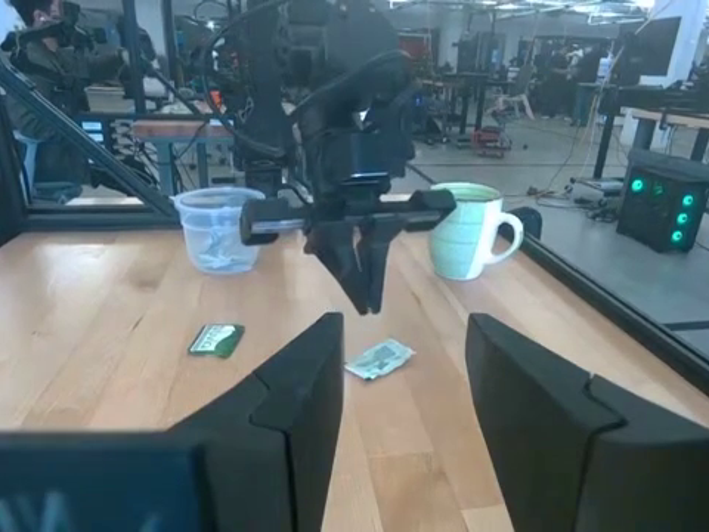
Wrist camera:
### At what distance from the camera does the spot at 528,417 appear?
~7.6 centimeters.

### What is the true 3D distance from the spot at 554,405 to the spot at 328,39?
~35.3 centimeters.

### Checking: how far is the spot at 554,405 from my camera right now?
~6.7 centimeters.

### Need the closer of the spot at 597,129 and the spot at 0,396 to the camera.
The spot at 0,396.

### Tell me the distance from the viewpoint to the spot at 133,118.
~207.5 centimeters.

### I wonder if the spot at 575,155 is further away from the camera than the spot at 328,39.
Yes.

